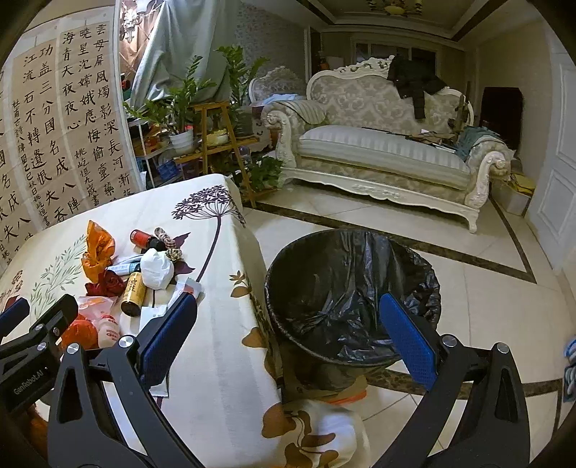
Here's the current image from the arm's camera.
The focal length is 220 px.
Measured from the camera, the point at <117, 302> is 0.7 ft away.
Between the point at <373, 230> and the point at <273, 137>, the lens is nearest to the point at <373, 230>.
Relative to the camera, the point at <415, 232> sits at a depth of 4.2 ft.
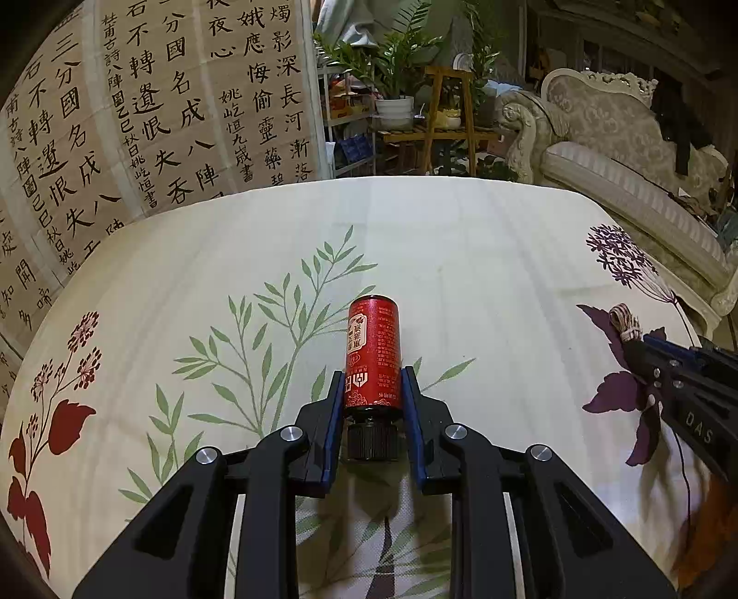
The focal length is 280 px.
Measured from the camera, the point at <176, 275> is 0.7 ft away.
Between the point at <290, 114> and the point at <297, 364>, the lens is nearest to the point at <297, 364>.
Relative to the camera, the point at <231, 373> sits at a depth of 0.5 ft.
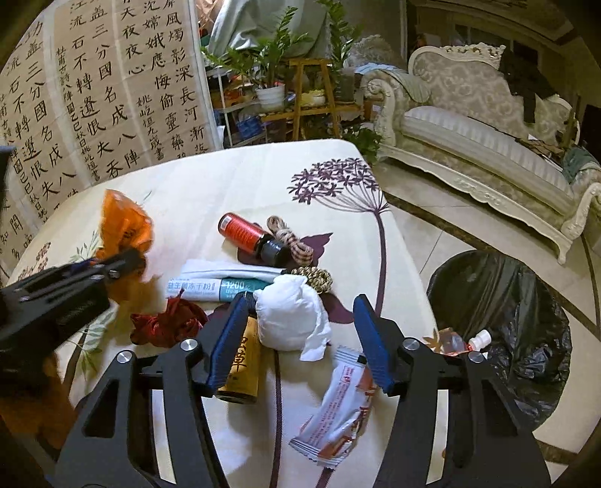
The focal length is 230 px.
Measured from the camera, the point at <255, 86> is 3.8 ft away.
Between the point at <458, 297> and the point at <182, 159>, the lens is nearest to the point at <458, 297>.
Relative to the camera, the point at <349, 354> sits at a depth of 0.4 ft.
